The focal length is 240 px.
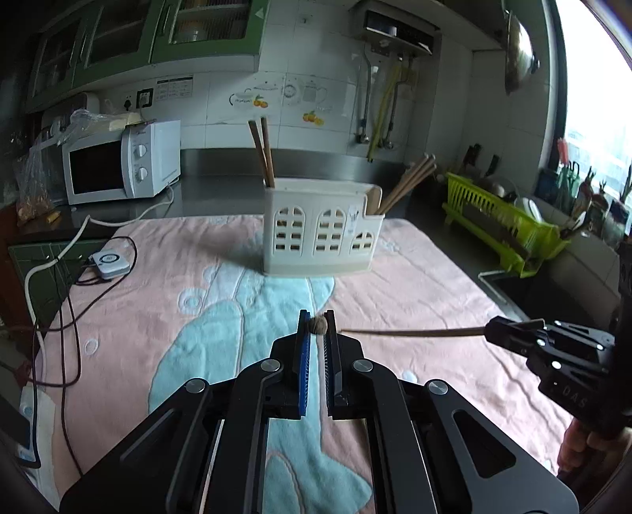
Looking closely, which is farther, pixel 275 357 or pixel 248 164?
pixel 248 164

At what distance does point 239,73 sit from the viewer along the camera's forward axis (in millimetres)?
783

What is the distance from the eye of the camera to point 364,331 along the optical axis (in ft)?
1.016

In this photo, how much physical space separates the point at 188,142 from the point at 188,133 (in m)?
0.044

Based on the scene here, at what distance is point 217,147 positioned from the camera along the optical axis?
36.86 inches

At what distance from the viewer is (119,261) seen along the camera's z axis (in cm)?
32.0

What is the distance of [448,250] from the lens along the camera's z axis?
61.9 centimetres

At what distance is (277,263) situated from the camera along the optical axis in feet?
1.243

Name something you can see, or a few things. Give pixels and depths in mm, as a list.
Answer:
- white utensil holder [322, 233]: 366 mm

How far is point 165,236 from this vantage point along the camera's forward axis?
44.2 cm

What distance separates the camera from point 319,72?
0.861 m

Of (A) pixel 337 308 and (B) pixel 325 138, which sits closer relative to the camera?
(A) pixel 337 308

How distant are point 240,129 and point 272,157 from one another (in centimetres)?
19.7

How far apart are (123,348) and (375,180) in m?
1.221

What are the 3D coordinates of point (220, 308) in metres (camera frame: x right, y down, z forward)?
(-0.134, 0.071, 0.308)

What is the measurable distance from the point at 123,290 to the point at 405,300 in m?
0.457

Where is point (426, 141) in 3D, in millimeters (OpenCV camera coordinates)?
(512, -543, 986)

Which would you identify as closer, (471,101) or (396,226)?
(396,226)
